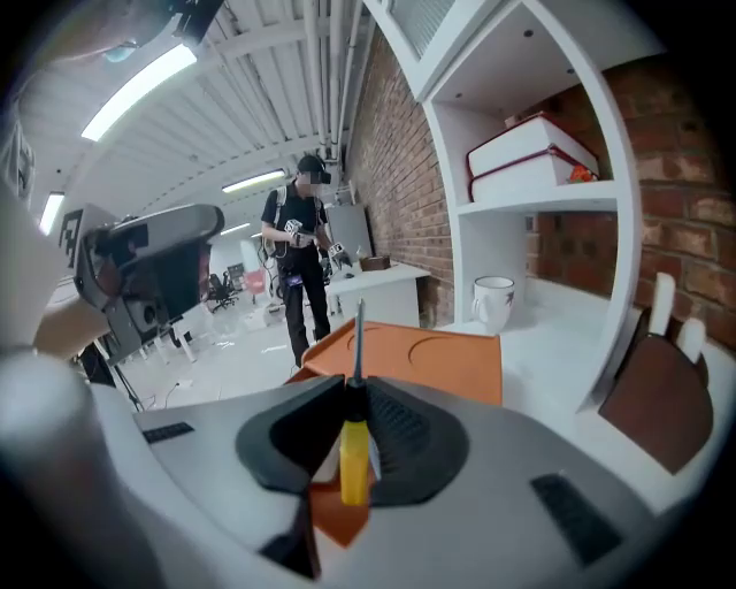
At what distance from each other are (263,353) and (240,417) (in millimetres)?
2234

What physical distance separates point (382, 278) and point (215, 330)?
3422 millimetres

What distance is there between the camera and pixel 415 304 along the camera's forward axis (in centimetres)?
102.7

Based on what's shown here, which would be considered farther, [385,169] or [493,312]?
[385,169]

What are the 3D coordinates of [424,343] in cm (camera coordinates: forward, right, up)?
(22.9, 9.6, -7.2)

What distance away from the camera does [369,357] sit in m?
0.23

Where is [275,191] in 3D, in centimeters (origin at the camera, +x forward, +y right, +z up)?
(97.5, -52.6, 65.5)

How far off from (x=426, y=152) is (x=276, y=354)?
2221 mm

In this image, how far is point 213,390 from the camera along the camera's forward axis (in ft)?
4.26

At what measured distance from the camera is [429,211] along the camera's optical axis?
0.86 m

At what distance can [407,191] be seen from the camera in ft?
3.39

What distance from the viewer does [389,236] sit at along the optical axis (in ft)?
5.46

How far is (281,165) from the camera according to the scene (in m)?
2.68

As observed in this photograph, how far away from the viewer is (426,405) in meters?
0.07

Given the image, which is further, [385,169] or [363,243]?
[363,243]

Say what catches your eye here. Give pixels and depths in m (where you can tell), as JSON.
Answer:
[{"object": "box", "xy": [431, 357], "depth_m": 0.201}, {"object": "screwdriver", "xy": [354, 454]}]

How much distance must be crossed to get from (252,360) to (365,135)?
2.78 metres

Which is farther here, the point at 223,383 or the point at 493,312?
the point at 223,383
